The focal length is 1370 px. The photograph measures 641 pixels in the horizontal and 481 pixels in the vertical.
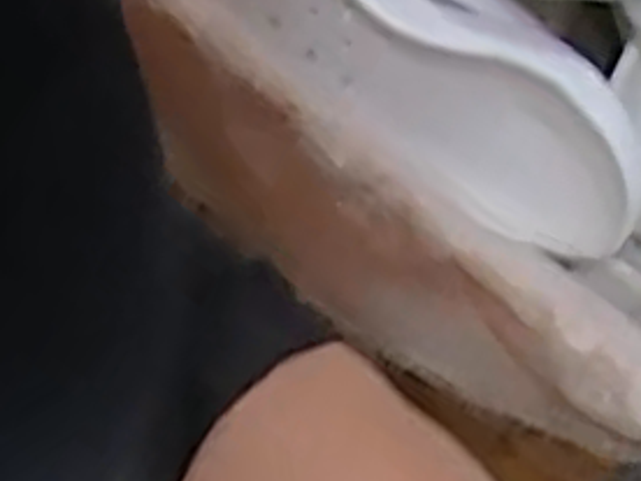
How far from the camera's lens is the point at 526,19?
72.3 centimetres

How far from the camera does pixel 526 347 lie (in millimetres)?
641

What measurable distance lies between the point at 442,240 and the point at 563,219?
0.371 feet

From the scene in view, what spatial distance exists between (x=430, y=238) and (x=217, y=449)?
317mm

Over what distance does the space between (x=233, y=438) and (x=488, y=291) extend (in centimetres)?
31.5

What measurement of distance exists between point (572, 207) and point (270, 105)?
0.176m

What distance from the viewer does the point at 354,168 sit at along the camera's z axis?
64.5cm

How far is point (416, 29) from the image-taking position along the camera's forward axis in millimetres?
692

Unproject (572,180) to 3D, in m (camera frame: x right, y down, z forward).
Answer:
(0.132, -0.032, 0.716)

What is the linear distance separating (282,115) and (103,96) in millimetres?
313

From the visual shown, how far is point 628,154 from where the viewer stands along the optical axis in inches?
27.44

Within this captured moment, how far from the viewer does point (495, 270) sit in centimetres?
63.3

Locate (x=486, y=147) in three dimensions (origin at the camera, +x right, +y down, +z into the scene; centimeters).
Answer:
(8.8, -4.9, 72.3)

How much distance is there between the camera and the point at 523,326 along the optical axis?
0.634 m

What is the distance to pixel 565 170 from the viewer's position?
0.716 meters

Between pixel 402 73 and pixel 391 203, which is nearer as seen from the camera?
pixel 391 203

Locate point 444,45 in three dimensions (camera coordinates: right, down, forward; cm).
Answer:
(6.2, -9.8, 68.4)

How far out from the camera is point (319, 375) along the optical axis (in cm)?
35.5

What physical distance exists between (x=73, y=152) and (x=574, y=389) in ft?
1.125

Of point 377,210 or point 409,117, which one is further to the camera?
point 409,117
